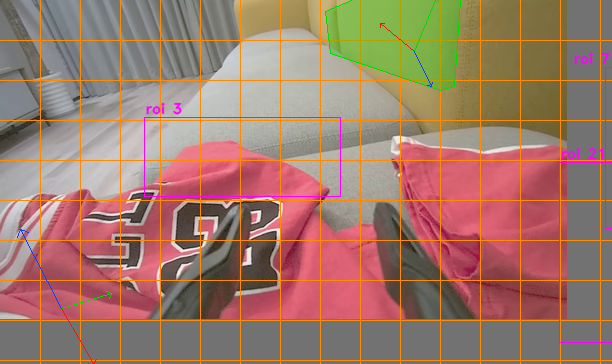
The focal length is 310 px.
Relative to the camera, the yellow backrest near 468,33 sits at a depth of 17.9 inches.
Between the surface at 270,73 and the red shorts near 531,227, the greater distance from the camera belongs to the surface at 270,73.
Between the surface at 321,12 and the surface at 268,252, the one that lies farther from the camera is the surface at 321,12.
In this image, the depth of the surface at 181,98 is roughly 105.2 inches.
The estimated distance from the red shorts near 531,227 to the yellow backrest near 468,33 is 15.6 inches.
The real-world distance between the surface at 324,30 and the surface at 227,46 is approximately 79.6 inches.
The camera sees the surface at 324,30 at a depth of 68.7 inches.
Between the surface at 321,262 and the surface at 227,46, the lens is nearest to the surface at 321,262.
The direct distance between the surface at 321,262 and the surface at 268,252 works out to 1.4 inches.
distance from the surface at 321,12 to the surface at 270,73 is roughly 42.0 inches
